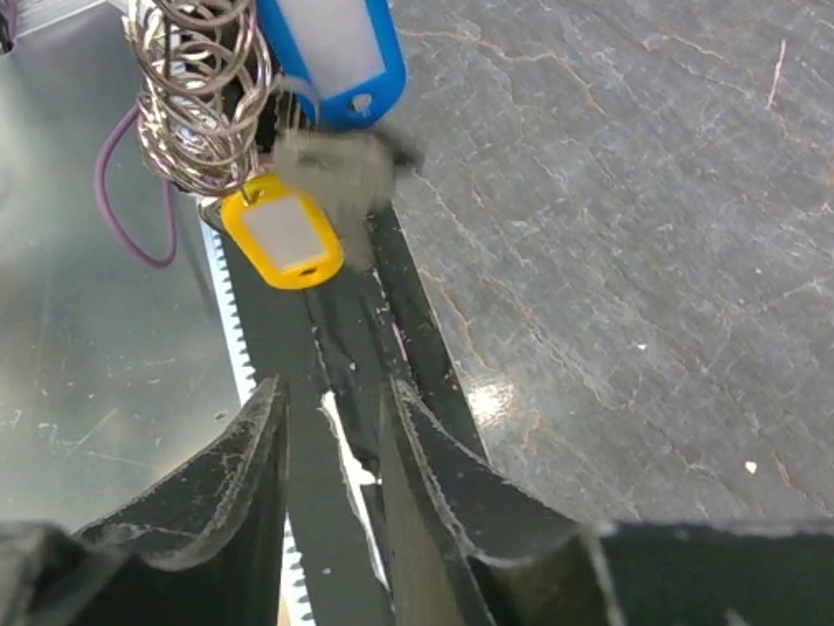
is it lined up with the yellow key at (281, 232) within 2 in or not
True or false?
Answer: True
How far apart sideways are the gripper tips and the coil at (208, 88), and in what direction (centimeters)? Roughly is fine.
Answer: Left: 2 cm
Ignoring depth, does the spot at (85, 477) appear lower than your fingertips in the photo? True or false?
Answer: True
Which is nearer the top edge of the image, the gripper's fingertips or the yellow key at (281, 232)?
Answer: The yellow key at (281, 232)
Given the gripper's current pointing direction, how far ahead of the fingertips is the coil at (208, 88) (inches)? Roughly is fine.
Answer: About 1 in
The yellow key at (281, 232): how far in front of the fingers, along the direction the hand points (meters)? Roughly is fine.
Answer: About 0.03 m
